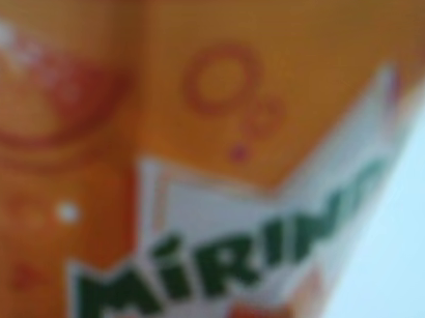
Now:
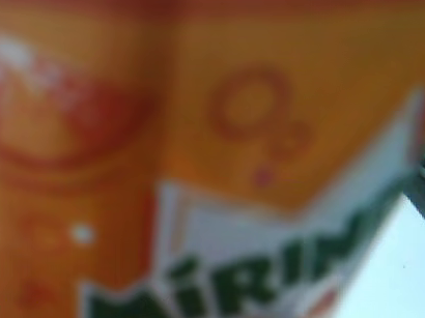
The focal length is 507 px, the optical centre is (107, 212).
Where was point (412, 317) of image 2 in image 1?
out of view
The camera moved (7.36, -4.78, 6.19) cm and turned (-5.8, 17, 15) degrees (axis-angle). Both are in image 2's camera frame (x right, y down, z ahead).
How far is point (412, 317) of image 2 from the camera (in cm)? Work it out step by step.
Same point in image 1: out of view, so can't triangulate
Depth ≈ 20.6 cm
